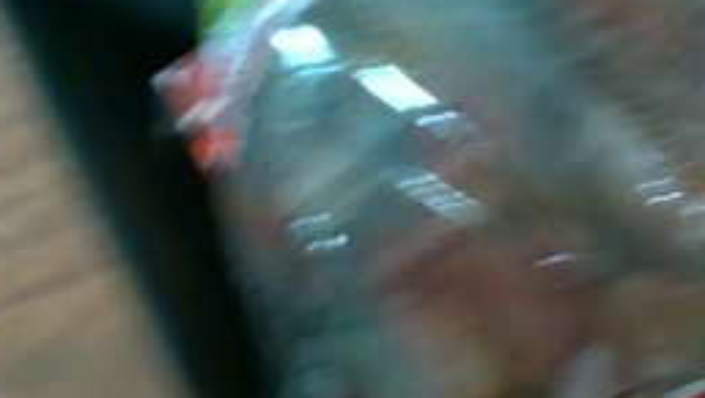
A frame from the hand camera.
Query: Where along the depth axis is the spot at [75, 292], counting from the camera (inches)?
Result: 8.9
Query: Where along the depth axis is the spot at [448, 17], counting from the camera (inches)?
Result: 4.1
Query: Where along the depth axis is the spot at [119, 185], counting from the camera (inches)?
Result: 5.7
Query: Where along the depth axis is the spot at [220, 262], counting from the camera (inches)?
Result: 6.2
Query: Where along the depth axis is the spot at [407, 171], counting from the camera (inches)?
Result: 4.1
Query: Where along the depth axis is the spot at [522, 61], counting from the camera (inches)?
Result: 4.0
